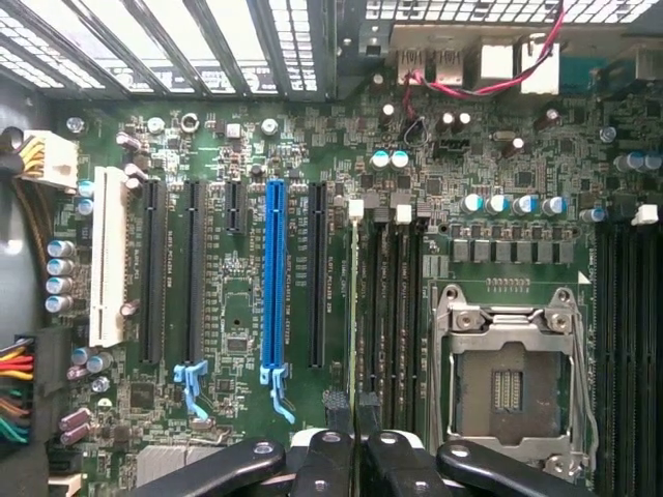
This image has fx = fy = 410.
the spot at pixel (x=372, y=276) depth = 20.2 cm
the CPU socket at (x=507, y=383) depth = 20.0 cm
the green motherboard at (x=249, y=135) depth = 20.7 cm
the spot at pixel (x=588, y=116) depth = 20.5 cm
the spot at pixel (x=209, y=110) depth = 20.8 cm
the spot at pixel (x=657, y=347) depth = 20.0 cm
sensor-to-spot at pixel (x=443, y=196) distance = 20.5 cm
